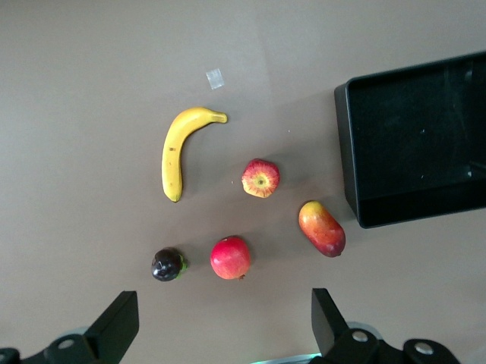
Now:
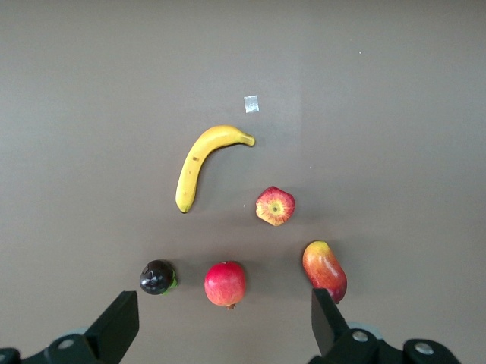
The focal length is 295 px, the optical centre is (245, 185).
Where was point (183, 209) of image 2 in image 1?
[174, 199]
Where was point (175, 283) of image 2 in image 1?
[185, 267]
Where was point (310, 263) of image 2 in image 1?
[306, 225]
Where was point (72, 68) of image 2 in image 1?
[24, 82]
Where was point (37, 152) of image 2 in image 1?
[19, 173]
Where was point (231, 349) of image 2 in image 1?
[251, 311]
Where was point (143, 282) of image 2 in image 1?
[155, 272]
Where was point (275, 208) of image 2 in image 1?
[260, 181]
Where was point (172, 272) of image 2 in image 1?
[180, 257]
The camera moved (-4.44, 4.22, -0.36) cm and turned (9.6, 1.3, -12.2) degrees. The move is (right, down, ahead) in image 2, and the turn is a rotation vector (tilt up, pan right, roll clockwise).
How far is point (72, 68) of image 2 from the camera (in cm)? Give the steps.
Match in image 1: (24, 82)
Lens distortion: small
Without the rotation = (24, 82) rotated by (-9.6, -1.3, 12.2) degrees = (47, 91)
Disparity in x = 47 - 72 = -25 px
Pixels from centre = 47 - 245 = -198 px
Depth = (focal length * move right - pixels from centre * move ahead) / disparity = (295 * (-4.44) - (-198) * (-0.36)) / (-25) = (-1309.8 - 71.28) / (-25) = -1381.08 / (-25) = 55.2 cm
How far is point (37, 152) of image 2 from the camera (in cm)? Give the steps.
Match in image 1: (19, 173)
Lens distortion: small
Without the rotation = (19, 173) rotated by (-9.6, -1.3, 12.2) degrees = (12, 173)
Disparity in x = 12 - 37 = -25 px
Pixels from centre = 12 - 245 = -233 px
Depth = (focal length * move right - pixels from centre * move ahead) / disparity = (295 * (-4.44) - (-233) * (-0.36)) / (-25) = (-1309.8 - 83.88) / (-25) = -1393.68 / (-25) = 55.7 cm
